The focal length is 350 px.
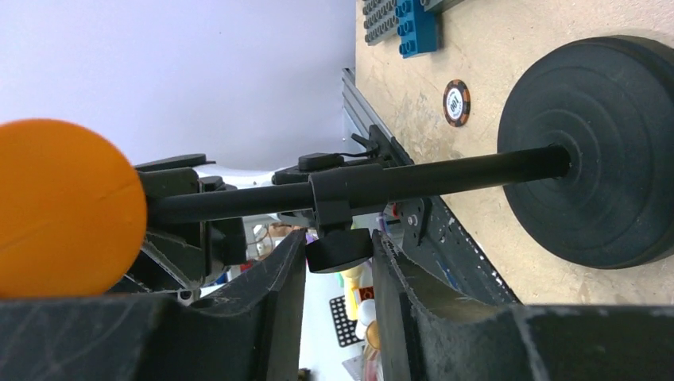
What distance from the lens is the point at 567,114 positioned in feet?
0.555

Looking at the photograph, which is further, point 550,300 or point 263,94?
point 263,94

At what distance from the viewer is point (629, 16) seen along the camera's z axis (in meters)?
0.150

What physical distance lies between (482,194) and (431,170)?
144 mm

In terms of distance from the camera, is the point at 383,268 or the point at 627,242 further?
the point at 627,242

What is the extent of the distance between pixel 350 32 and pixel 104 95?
43.1 cm

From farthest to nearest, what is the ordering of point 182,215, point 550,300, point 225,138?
point 225,138
point 550,300
point 182,215

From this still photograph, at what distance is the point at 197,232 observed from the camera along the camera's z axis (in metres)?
0.183

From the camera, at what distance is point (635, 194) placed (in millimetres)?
144

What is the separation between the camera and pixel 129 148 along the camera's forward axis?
631 mm

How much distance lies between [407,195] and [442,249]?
22.8 cm

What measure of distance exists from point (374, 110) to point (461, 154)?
24.6cm

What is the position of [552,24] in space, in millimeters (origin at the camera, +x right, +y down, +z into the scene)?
(116, -95, 189)

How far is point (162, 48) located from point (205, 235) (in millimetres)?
493

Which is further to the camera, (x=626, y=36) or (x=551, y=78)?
(x=551, y=78)

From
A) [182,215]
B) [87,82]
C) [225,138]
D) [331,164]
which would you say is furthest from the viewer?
[225,138]

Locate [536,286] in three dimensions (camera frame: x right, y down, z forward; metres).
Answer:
(0.132, 0.062, 0.234)

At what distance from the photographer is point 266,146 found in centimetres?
70.5

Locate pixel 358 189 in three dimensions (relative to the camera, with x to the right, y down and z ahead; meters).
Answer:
(0.006, -0.003, 0.145)

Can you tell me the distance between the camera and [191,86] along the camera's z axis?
0.598m

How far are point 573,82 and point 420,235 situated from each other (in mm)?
255

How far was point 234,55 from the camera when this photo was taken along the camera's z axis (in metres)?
0.585

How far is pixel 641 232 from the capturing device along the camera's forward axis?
0.145 m
